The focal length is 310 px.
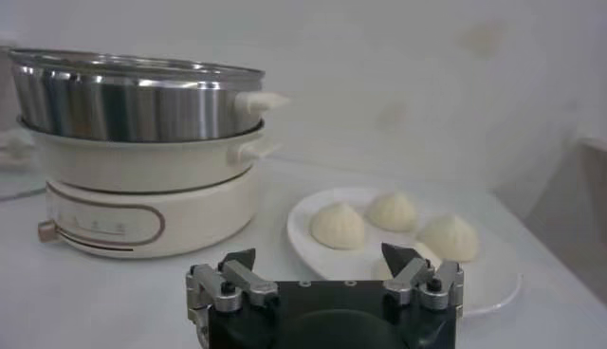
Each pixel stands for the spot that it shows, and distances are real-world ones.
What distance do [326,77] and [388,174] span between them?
27.0 cm

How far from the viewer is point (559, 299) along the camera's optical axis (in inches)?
16.42

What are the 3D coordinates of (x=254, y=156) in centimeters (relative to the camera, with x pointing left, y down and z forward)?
(6.4, -2.9, 39.3)

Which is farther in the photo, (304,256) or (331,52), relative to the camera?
(331,52)

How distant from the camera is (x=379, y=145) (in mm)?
730

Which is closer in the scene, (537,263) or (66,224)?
(66,224)

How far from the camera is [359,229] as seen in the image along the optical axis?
452 mm

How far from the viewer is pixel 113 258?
369mm

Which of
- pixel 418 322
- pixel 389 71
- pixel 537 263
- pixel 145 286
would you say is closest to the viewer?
pixel 418 322

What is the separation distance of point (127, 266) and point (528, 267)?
56.3 cm

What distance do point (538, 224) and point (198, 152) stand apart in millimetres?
775

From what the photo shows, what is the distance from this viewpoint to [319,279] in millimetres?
386

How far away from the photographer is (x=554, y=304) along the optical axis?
405 millimetres

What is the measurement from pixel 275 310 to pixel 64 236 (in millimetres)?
354

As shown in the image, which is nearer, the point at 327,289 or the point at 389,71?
the point at 327,289

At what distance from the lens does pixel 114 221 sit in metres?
0.344

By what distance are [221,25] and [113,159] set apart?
0.520 meters

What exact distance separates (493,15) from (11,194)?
2.966ft

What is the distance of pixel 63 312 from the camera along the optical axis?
0.950ft

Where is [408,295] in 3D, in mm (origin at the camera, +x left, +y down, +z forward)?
(-49, 55, 149)

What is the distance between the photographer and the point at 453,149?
0.708 metres

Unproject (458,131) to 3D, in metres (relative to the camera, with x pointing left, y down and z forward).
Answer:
(-0.341, -0.109, 0.695)

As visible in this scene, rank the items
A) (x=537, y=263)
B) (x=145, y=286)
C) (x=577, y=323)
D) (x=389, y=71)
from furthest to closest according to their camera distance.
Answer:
(x=389, y=71) → (x=537, y=263) → (x=577, y=323) → (x=145, y=286)
